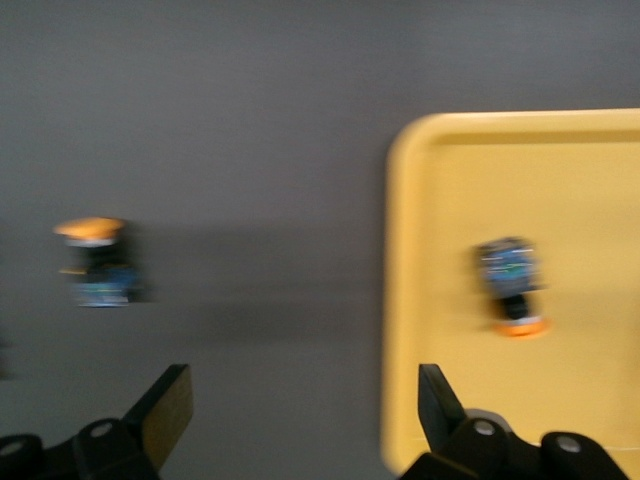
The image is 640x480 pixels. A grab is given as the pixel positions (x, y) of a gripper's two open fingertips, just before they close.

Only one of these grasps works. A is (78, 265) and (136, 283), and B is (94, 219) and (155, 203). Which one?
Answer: A

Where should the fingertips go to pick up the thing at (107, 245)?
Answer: [[76, 264], [130, 262]]

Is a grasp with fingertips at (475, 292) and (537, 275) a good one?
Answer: Yes

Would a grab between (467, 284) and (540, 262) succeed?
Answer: Yes

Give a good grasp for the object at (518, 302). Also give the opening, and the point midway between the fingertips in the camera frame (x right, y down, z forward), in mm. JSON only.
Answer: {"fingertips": [[471, 289], [539, 278]], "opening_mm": 55, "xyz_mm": [153, 36, 324]}

